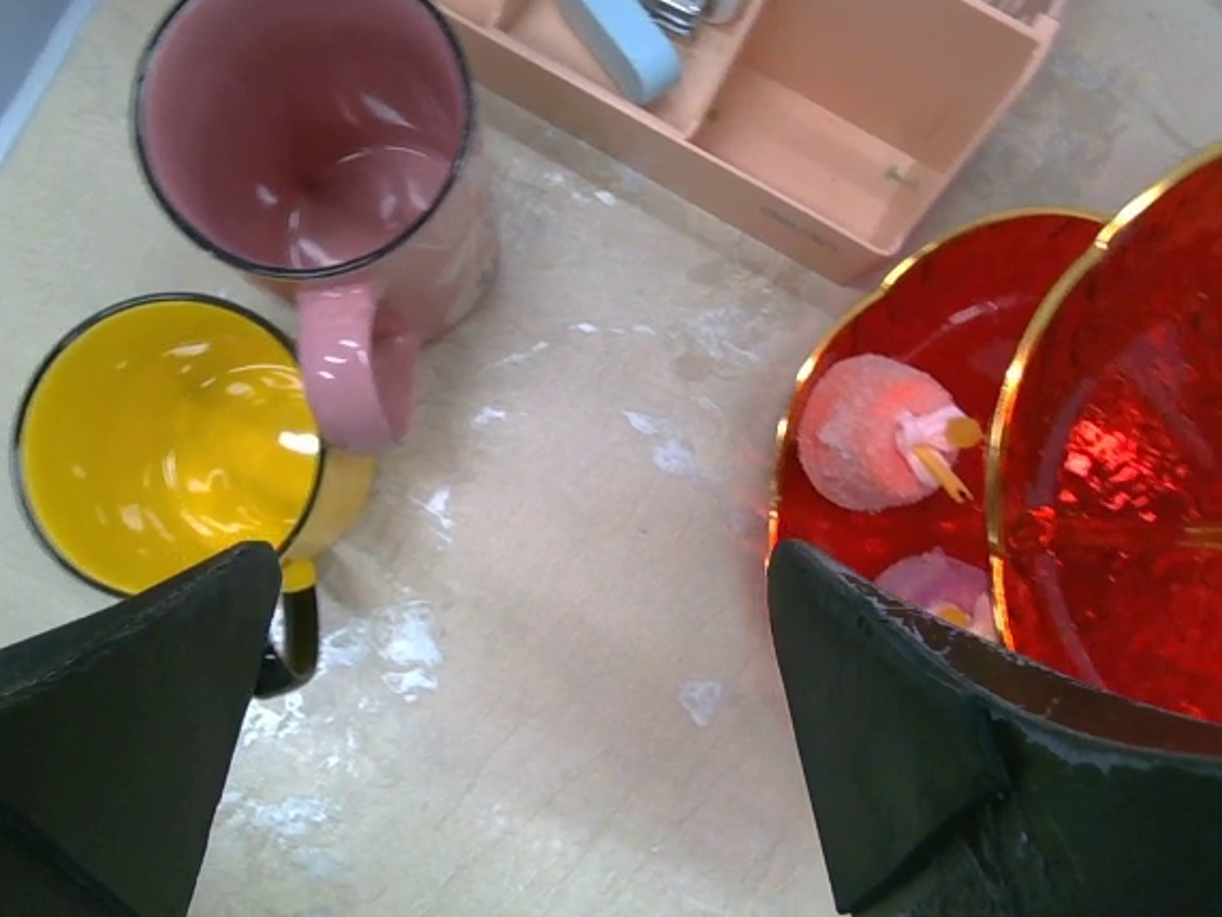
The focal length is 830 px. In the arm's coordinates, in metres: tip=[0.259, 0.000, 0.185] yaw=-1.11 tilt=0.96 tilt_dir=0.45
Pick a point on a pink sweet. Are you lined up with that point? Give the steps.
Pink sweet: at (876, 402)
Spot straight below the gripper: (530, 542)
Offset right in the image ≈ 0.119 m
Offset up in the image ≈ 0.048 m
Image right, in the arm's axes = (cos(yaw), sin(yaw)) = (cos(-1.11), sin(-1.11)) = (0.445, -0.896)
Image up, in the arm's axes = (-sin(yaw), cos(yaw)) = (0.896, 0.445)
Move = offset right * image right + offset up * image up = 0.119 * (0.445, -0.896) + 0.048 * (0.896, 0.445) = (0.096, -0.085) m
Target = tip + move = (0.259, 0.000) + (0.096, -0.085) = (0.355, -0.085) m
Length of the move = sqrt(0.096^2 + (-0.085)^2) = 0.128 m
Lined up (within 0.02 m)? 0.128 >= 0.02, so no
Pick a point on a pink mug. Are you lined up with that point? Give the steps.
Pink mug: at (306, 133)
Spot straight below the gripper: (530, 542)
Offset right in the image ≈ -0.077 m
Offset up in the image ≈ 0.139 m
Image right, in the arm's axes = (cos(yaw), sin(yaw)) = (cos(-1.11), sin(-1.11)) = (0.445, -0.896)
Image up, in the arm's axes = (-sin(yaw), cos(yaw)) = (0.896, 0.445)
Move = offset right * image right + offset up * image up = -0.077 * (0.445, -0.896) + 0.139 * (0.896, 0.445) = (0.090, 0.131) m
Target = tip + move = (0.259, 0.000) + (0.090, 0.131) = (0.349, 0.131) m
Length of the move = sqrt(0.090^2 + 0.131^2) = 0.159 m
Lined up (within 0.02 m)? 0.159 >= 0.02, so no
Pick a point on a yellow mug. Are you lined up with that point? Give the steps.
Yellow mug: at (167, 449)
Spot straight below the gripper: (530, 542)
Offset right in the image ≈ -0.132 m
Offset up in the image ≈ 0.033 m
Image right, in the arm's axes = (cos(yaw), sin(yaw)) = (cos(-1.11), sin(-1.11)) = (0.445, -0.896)
Image up, in the arm's axes = (-sin(yaw), cos(yaw)) = (0.896, 0.445)
Move = offset right * image right + offset up * image up = -0.132 * (0.445, -0.896) + 0.033 * (0.896, 0.445) = (-0.029, 0.133) m
Target = tip + move = (0.259, 0.000) + (-0.029, 0.133) = (0.230, 0.133) m
Length of the move = sqrt((-0.029)^2 + 0.133^2) = 0.136 m
Lined up (within 0.02 m)? 0.136 >= 0.02, so no
